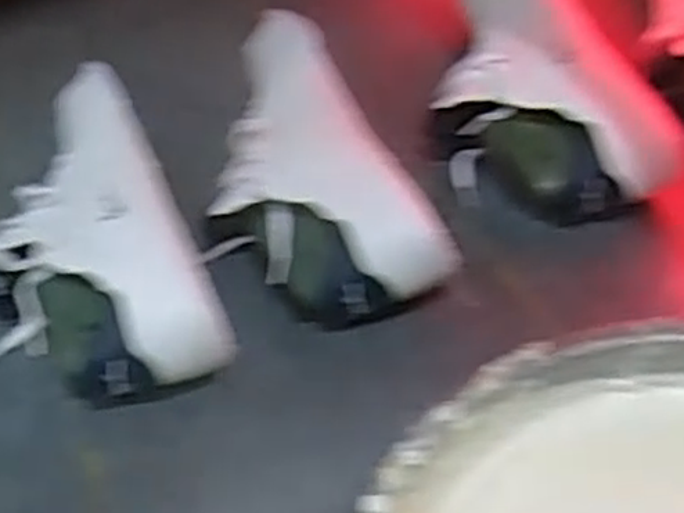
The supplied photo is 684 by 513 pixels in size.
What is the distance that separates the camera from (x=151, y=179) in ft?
2.15

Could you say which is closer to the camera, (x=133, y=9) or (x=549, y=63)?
(x=549, y=63)

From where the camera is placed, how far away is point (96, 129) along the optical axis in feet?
2.28

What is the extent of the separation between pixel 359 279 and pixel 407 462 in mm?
206

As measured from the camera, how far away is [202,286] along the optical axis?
2.047 ft

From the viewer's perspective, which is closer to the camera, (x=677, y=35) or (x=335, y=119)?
(x=335, y=119)

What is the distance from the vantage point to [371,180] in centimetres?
66.0

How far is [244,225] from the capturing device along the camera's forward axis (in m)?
0.71

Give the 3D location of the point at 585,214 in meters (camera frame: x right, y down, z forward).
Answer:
(0.176, -0.030, 0.724)

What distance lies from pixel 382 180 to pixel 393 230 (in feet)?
0.13

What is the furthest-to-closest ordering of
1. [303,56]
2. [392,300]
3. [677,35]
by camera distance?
[677,35]
[303,56]
[392,300]

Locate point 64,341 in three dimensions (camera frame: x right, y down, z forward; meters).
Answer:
(-0.178, 0.054, 0.620)

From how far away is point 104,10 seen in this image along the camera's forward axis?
1005mm

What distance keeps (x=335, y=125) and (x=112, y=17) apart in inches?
16.56

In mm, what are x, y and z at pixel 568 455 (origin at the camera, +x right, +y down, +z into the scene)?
(113, 99, 490)

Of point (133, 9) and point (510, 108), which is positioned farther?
point (133, 9)

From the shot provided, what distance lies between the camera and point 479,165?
2.599ft

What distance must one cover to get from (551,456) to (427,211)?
0.21 metres

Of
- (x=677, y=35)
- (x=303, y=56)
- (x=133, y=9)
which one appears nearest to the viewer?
(x=303, y=56)

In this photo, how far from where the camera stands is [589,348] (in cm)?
52.0

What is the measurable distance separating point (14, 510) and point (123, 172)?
23.0 centimetres

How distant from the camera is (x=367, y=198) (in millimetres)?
654

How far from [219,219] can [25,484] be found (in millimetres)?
233
